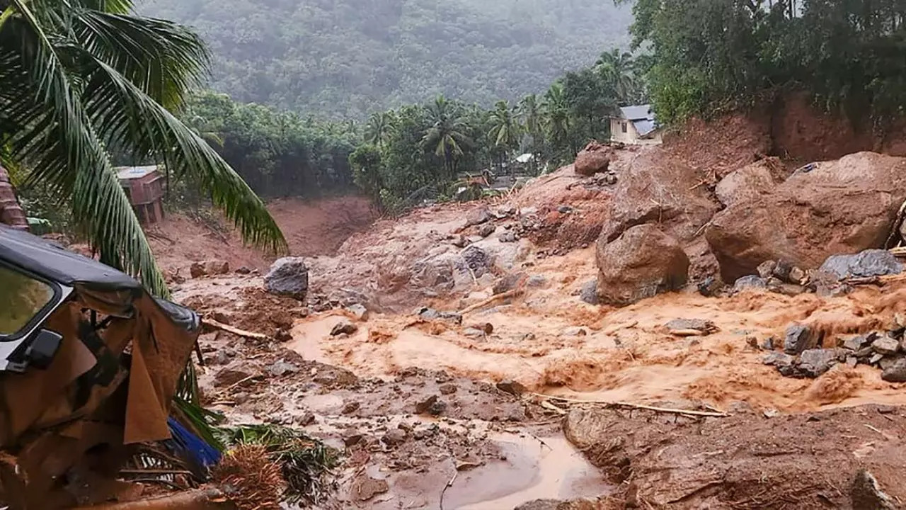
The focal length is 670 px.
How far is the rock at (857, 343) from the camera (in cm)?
793.4
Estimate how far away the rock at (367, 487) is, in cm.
581.2
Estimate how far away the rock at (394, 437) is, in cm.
677.3
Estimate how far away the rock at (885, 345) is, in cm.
757.8
